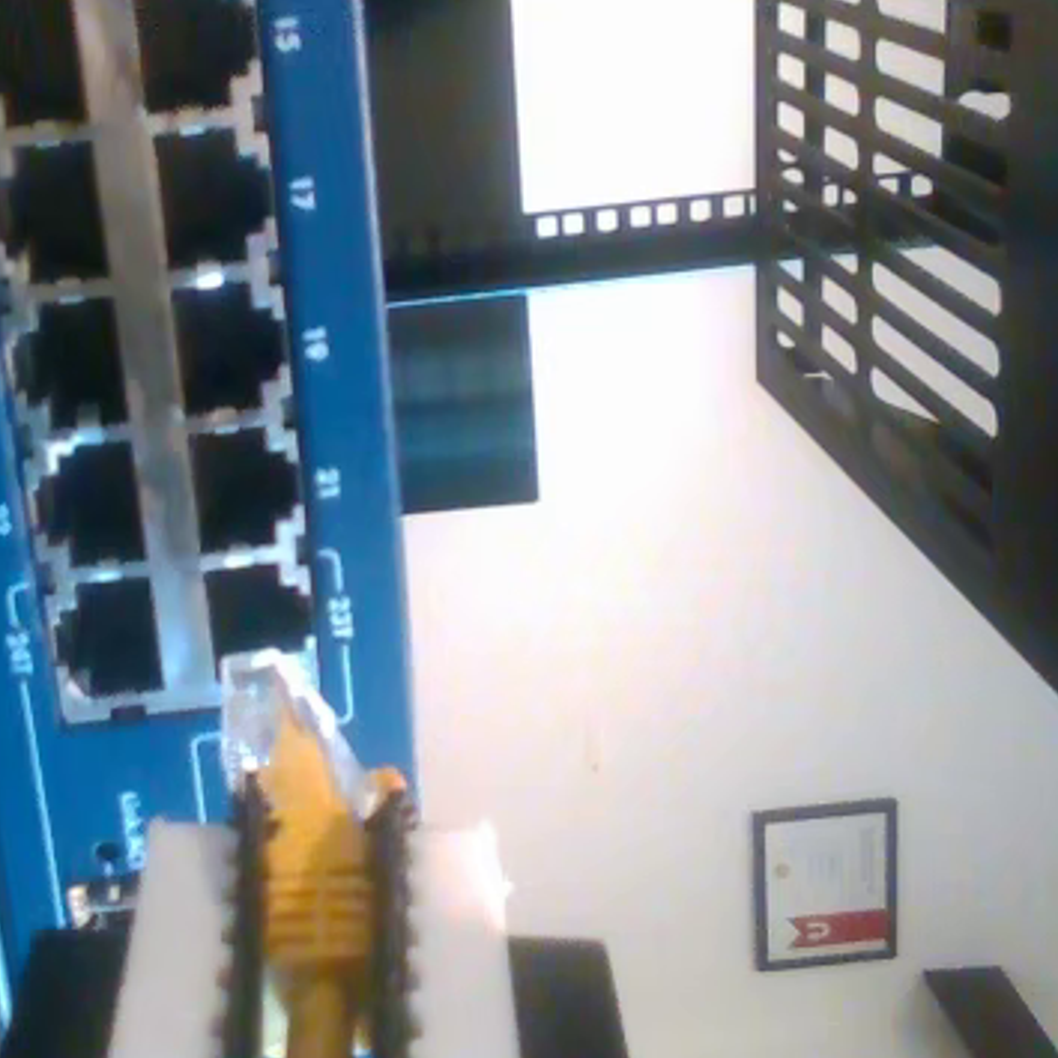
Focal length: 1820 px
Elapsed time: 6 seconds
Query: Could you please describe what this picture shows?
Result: A gripper holds a yellow network cable with a clear plug near a blue panel with two columns of ports, with a white wall, a framed document and a black slotted structure in the background.
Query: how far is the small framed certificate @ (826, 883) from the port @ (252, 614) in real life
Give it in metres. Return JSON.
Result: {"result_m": 3.88}
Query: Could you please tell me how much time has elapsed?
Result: 6 seconds
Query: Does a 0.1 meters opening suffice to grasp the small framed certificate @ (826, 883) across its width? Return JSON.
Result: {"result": false}
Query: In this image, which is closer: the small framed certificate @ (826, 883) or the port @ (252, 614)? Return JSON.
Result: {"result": "port"}
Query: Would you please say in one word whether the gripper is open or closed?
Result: Closed
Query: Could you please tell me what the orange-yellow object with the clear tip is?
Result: A network cable connector
